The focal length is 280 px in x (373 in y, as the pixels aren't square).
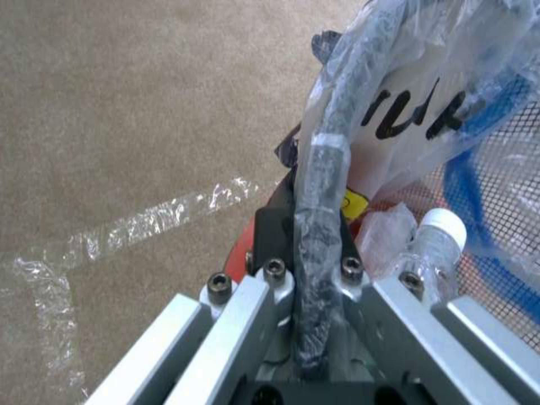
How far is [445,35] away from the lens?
12.3cm

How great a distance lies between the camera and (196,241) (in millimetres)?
530

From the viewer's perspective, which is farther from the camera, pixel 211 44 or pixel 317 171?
pixel 211 44

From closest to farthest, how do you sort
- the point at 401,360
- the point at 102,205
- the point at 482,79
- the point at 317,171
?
the point at 401,360 → the point at 317,171 → the point at 482,79 → the point at 102,205

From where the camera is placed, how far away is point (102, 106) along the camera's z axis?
0.587 m

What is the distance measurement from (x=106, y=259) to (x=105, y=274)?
0.021m

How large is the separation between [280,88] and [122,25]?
433 mm

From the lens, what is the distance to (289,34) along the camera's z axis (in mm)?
948

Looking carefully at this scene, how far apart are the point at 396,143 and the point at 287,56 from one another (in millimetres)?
797

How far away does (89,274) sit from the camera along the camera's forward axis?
44.8cm

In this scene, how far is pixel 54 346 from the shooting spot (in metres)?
0.395

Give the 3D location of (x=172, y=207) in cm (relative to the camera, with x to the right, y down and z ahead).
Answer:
(-19.1, 0.8, 54.3)

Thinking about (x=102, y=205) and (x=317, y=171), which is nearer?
(x=317, y=171)

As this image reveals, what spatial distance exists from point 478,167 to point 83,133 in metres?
0.634

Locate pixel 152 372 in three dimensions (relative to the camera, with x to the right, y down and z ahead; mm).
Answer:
(-30, 33, 69)

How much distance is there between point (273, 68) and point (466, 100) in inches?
29.19

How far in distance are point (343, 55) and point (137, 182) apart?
1.701 ft

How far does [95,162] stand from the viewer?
0.531m

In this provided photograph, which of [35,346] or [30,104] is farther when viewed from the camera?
[30,104]

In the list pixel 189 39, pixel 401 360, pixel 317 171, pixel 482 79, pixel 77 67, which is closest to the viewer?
pixel 401 360

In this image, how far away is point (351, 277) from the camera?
97mm

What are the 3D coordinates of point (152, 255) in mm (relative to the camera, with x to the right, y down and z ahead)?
(-210, 72, 494)

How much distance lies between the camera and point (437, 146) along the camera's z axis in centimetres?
17.0
